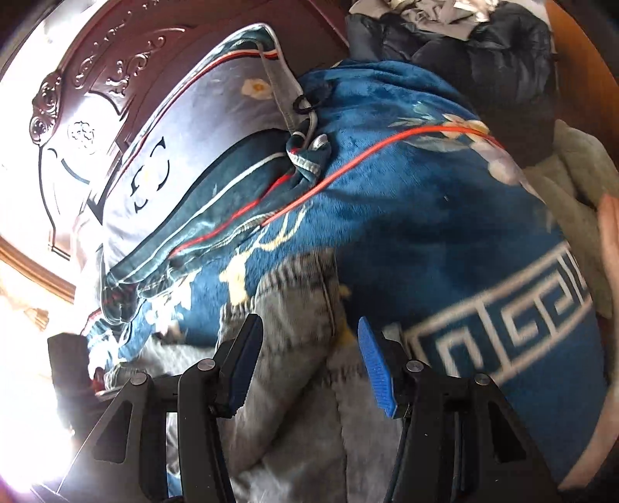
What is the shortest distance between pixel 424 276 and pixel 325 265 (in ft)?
0.239

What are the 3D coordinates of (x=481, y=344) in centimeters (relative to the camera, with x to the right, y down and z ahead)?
(11.0, 5.4, 11.4)

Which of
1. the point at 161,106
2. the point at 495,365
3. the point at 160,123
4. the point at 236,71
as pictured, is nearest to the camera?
the point at 495,365

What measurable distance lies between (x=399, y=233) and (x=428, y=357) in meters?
0.097

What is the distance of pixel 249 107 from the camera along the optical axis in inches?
11.29

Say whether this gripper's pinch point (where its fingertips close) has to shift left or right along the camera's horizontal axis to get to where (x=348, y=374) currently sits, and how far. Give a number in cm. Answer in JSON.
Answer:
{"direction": "right", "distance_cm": 2.8}

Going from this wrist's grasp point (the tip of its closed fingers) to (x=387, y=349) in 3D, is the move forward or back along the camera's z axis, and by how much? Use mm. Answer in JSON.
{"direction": "back", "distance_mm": 43}

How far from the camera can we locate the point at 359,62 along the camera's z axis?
0.968 feet

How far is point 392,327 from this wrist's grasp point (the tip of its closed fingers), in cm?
6.0

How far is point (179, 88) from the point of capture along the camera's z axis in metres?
0.368

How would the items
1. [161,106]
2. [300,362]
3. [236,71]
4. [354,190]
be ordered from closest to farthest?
[300,362] < [354,190] < [236,71] < [161,106]

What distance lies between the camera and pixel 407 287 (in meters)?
0.159

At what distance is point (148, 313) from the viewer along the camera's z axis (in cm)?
42.3

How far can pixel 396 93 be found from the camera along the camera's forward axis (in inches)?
9.37

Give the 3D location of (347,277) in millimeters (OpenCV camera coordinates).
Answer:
(32, 15, 193)

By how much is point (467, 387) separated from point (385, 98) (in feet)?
1.046

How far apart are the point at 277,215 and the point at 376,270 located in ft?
0.497

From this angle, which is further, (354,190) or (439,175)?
(354,190)

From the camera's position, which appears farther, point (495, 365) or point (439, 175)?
point (439, 175)

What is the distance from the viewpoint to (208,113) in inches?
11.62

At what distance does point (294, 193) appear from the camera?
0.269 m

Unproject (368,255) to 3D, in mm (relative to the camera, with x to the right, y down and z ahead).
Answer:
(49, -3, 188)

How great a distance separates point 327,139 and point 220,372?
0.268m

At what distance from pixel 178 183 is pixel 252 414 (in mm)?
351

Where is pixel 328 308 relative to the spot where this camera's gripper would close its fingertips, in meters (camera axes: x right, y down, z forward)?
(0.014, 0.000, 0.040)

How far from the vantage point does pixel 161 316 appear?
385 millimetres

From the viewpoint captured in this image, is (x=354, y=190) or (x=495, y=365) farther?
(x=354, y=190)
